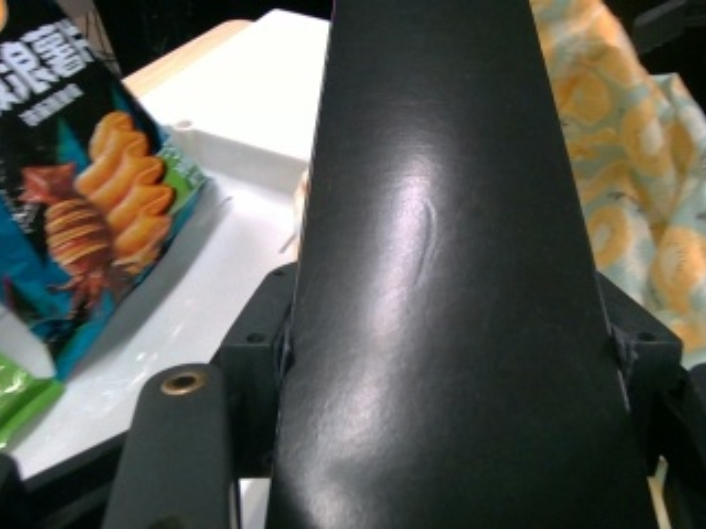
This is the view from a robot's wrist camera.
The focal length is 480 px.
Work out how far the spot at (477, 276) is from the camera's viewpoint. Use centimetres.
approx. 8 centimetres

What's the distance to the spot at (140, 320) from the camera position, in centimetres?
approx. 29 centimetres

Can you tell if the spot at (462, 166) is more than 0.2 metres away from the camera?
no

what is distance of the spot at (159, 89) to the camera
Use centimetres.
approx. 47 centimetres

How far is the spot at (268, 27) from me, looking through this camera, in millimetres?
approx. 566 millimetres

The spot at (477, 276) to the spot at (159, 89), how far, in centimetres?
approx. 47 centimetres

